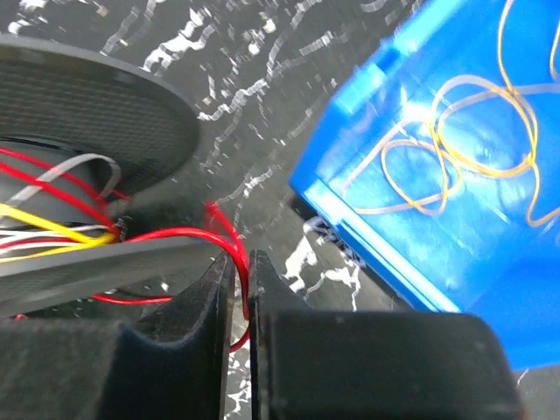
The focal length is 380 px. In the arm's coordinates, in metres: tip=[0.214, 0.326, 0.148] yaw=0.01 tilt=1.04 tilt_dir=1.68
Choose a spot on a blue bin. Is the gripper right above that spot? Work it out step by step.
Blue bin: pixel (540, 279)
Spot straight below the gripper: (280, 265)
Gap right in the image ≈ 0.151 m
Gap up in the image ≈ -0.012 m
Image right, in the arm's axes = (cos(yaw), sin(yaw)) = (cos(0.01), sin(0.01)) = (1.000, 0.010)
Image up, in the arm's axes = (-sin(yaw), cos(yaw)) = (-0.010, 1.000)
Move = gap right · image right + gap up · image up = 0.151 · (1.000, 0.010) + (-0.012) · (-0.010, 1.000) = (0.151, -0.010) m
New position = tip + move = (0.214, 0.326) + (0.151, -0.010) = (0.365, 0.316) m
Distance to move = √(0.151² + (-0.010)²) = 0.151 m
Lined up (within 0.02 m)? 0.151 ≥ 0.02, so no
